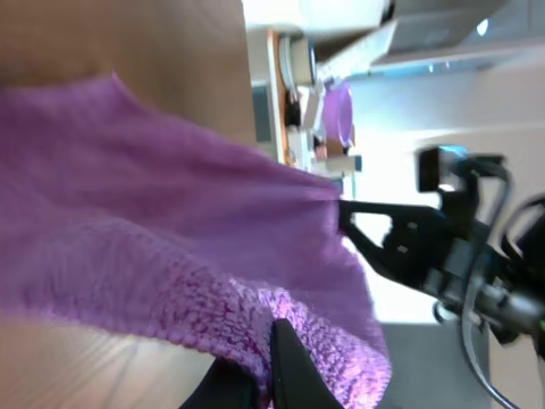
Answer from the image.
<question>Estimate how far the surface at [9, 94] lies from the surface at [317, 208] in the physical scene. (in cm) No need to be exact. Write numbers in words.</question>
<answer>twenty-four centimetres</answer>
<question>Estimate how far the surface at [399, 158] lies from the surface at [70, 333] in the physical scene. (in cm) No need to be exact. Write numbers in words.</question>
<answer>three hundred one centimetres</answer>
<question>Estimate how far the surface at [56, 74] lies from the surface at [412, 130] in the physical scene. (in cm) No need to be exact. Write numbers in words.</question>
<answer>two hundred ninety-six centimetres</answer>
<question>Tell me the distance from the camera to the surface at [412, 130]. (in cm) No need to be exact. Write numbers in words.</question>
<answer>two hundred ninety-three centimetres</answer>
